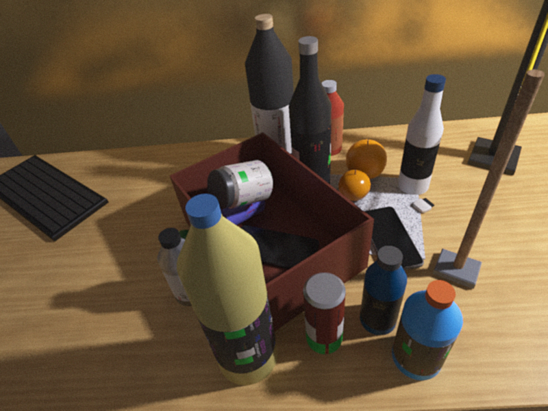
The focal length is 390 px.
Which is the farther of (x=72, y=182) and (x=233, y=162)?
(x=72, y=182)

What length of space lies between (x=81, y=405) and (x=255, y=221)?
39.9 centimetres

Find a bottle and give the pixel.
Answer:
(311,114)

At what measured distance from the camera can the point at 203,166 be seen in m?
0.724

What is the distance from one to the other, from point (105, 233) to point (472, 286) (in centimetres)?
67.1

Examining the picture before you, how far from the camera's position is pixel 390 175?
827mm

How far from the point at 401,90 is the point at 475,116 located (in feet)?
0.833

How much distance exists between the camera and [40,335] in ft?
2.067

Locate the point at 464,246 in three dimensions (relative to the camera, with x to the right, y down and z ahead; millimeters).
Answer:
(288, 62, 595)

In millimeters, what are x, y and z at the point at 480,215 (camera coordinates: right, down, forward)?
(286, 14, 543)

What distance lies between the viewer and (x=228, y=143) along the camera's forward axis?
0.960m

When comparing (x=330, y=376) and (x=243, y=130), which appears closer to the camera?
(x=330, y=376)

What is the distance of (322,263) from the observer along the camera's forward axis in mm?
565

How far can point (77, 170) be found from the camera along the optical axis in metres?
0.937

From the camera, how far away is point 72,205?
0.822 meters

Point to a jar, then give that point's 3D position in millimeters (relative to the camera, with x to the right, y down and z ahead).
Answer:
(240, 184), at (-55, -34, 634)

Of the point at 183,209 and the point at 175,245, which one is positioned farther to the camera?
the point at 183,209

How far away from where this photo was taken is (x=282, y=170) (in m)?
0.762

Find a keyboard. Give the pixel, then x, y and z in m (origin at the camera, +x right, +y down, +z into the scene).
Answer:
(48, 196), at (-0.488, -0.019, 0.849)

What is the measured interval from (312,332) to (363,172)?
0.348 metres
